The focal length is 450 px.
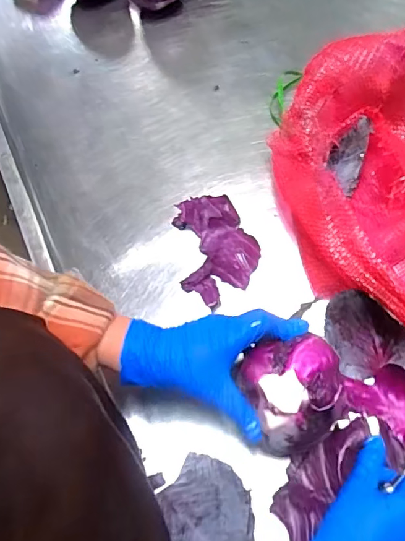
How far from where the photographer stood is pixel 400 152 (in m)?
0.507

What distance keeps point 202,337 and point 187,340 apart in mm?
14

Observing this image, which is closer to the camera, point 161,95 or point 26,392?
point 26,392

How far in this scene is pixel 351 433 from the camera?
46.8 cm

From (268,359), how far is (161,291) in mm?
205

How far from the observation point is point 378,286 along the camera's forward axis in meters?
0.476

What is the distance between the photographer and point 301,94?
557 mm

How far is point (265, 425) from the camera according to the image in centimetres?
40.5

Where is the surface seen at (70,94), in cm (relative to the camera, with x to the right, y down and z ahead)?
(-20.8, -28.8, 73.0)

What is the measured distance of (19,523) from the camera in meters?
0.226

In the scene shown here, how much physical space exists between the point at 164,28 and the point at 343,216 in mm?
521

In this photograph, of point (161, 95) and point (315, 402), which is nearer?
point (315, 402)

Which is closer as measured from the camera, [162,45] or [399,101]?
[399,101]

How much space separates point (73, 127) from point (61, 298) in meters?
0.379

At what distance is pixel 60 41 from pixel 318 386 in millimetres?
699

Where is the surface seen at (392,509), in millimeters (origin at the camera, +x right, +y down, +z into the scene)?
(159, 194, 374)

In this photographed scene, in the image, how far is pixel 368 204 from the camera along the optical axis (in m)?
0.582

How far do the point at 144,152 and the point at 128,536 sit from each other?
508 millimetres

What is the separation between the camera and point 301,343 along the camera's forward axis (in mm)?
431

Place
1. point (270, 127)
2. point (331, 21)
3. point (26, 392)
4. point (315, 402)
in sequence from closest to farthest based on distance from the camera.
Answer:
point (26, 392), point (315, 402), point (270, 127), point (331, 21)

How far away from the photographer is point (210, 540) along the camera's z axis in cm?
46.8

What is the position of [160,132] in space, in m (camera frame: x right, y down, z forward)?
(-0.061, -0.214, 0.678)

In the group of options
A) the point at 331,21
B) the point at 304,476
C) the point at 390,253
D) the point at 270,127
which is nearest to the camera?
the point at 304,476
